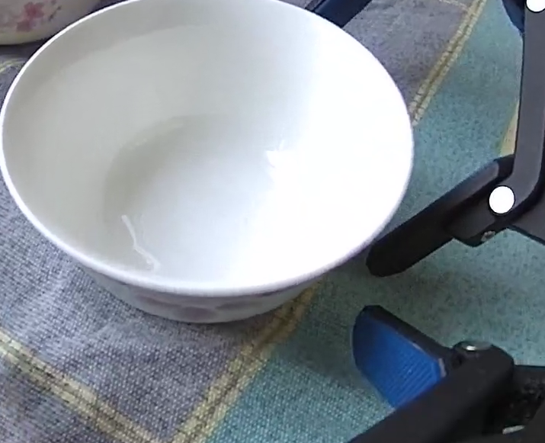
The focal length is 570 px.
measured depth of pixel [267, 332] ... 0.164 meters
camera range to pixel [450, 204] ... 0.160 meters
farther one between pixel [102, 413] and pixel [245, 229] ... Pixel [245, 229]
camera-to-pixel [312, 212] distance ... 0.174 meters
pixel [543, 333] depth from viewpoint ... 0.177 meters
